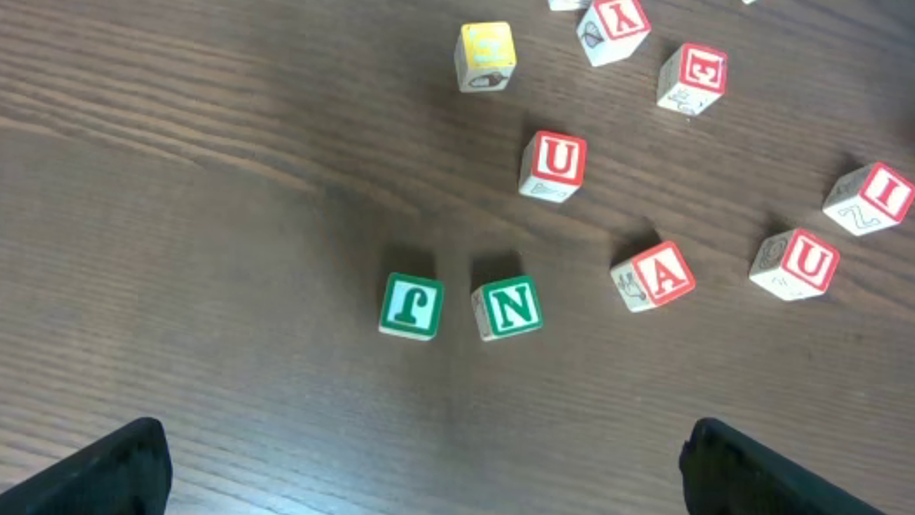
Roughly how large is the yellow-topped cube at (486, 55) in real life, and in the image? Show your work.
Physical size ~ 3.9 cm
Endpoints: (486, 23), (486, 89)
Apparent size = 89 - 23 = 66 px
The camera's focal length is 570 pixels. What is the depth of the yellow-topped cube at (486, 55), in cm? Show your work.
Distance = focal length * physical size / apparent size = 570 * 3.9 / 66 = 33.7 cm
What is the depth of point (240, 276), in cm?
32.8
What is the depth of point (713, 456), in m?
0.084
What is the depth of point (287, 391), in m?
0.317
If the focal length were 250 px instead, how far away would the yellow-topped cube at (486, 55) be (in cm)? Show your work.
Distance = focal length * physical size / apparent size = 250 * 3.9 / 66 = 14.8 cm
